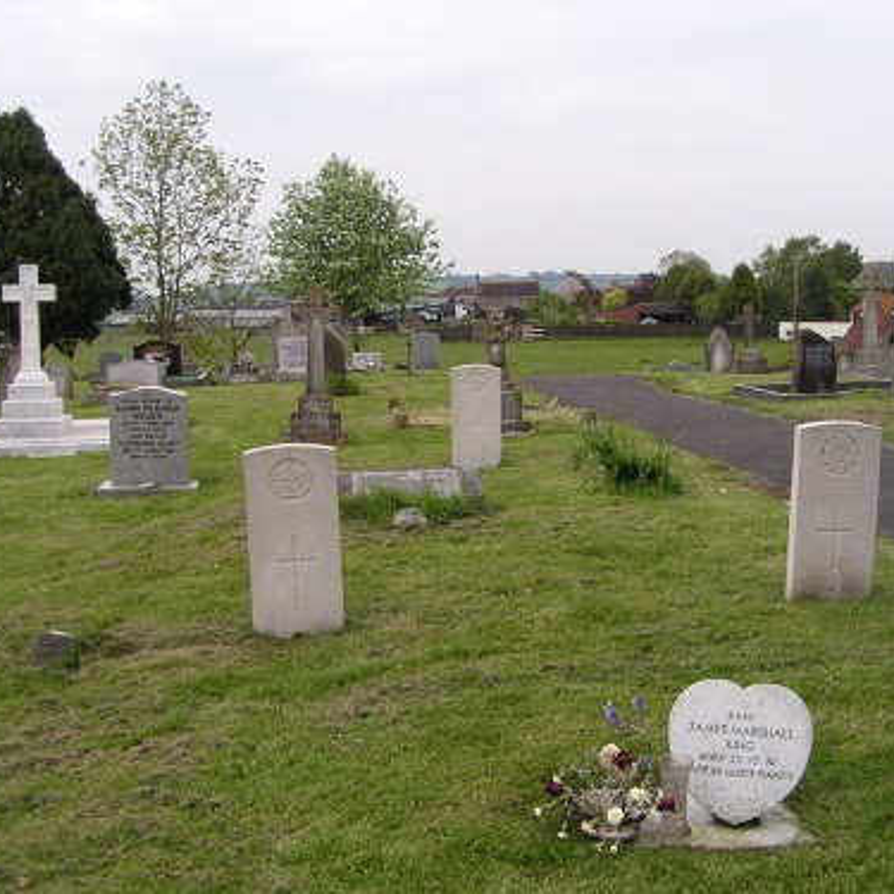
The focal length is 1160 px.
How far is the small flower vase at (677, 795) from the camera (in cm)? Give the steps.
Edge pixels: (676, 760), (676, 837)
Real size ≈ 32.4 cm
Size in the image = 837 - 760 = 77 px
Distance = focal length * real size / size in the image = 1160 * 32.4 / 77 = 488.1 cm
